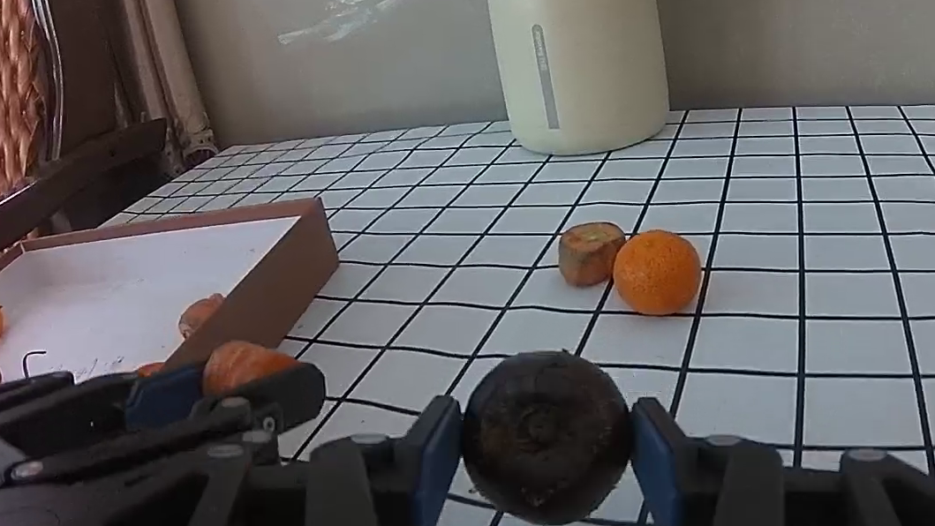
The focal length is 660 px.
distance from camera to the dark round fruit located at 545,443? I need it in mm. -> I'd say 128 mm.
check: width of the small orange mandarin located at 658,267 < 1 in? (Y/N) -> N
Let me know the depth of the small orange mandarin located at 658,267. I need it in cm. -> Estimated at 28.2 cm.
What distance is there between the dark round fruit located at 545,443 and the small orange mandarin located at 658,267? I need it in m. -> 0.165 m
